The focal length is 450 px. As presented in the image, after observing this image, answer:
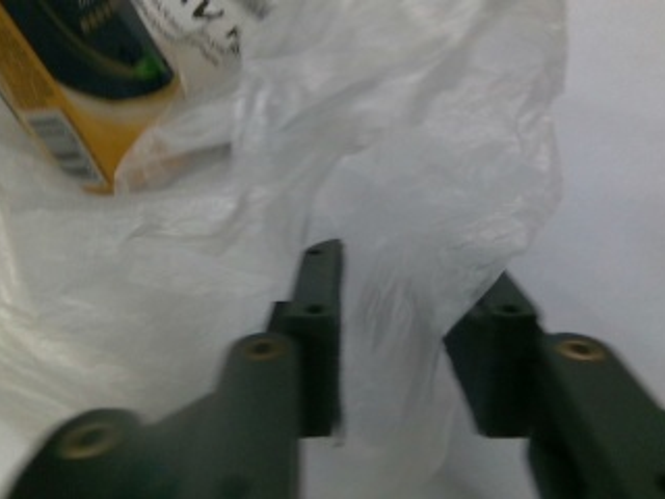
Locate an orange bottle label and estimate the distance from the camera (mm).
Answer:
(46, 94), 142 mm

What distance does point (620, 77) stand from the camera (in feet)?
0.598

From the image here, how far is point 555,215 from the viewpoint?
147 millimetres

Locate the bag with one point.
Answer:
(412, 134)

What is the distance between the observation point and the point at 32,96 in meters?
0.142

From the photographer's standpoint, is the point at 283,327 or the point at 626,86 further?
the point at 626,86

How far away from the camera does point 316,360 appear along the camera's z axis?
0.074m

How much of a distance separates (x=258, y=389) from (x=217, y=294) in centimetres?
7.8

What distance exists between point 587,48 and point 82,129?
0.207 m

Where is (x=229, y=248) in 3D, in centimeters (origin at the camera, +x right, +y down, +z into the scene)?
(-3.3, 0.0, 14.8)

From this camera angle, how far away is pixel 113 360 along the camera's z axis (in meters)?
0.127

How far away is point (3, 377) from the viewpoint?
129 millimetres

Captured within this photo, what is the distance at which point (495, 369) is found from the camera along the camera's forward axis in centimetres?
7.4

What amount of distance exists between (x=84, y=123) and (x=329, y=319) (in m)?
0.121

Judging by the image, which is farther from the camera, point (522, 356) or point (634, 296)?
point (634, 296)

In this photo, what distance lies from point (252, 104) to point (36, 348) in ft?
0.346

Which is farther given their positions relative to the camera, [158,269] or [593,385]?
[158,269]

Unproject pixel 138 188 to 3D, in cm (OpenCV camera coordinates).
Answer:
(-7.2, -2.3, 17.1)

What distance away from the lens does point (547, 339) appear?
0.234 feet
